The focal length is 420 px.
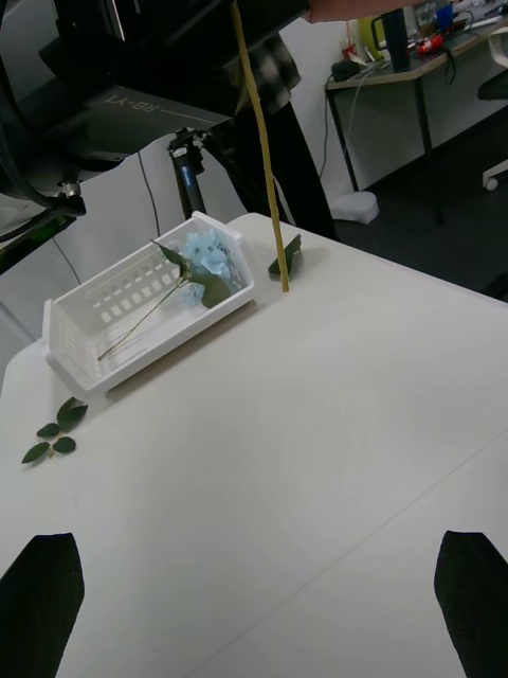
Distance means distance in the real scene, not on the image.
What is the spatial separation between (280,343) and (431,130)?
2.646 meters

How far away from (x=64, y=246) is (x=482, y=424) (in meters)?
2.230

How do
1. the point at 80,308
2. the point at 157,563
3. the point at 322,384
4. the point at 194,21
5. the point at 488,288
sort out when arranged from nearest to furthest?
the point at 194,21 → the point at 157,563 → the point at 322,384 → the point at 80,308 → the point at 488,288

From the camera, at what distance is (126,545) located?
448 millimetres

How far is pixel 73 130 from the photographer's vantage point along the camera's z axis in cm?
20.8

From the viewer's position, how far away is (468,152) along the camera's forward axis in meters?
2.565

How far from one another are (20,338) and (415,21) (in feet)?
8.546

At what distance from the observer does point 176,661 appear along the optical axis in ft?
1.107

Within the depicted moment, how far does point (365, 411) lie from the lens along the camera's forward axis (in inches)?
17.91

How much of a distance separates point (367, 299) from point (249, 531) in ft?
1.196

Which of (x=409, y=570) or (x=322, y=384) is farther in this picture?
(x=322, y=384)

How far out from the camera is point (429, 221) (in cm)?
213.9

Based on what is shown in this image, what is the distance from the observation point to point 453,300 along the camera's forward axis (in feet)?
1.740

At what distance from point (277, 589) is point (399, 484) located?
140 mm

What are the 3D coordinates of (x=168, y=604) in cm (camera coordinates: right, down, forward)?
(-7.3, 24.2, 37.8)

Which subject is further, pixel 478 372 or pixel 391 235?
pixel 391 235

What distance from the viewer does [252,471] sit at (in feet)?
1.489

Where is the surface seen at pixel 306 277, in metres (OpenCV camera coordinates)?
(0.101, -0.111, 0.730)

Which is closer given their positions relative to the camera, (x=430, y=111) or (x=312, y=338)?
(x=312, y=338)

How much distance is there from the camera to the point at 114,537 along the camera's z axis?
1.516ft

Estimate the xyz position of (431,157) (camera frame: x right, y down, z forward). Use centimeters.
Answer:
(85.1, -85.4, 192.4)

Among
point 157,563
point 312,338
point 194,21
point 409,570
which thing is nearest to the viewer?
point 194,21

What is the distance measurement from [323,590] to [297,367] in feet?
0.917
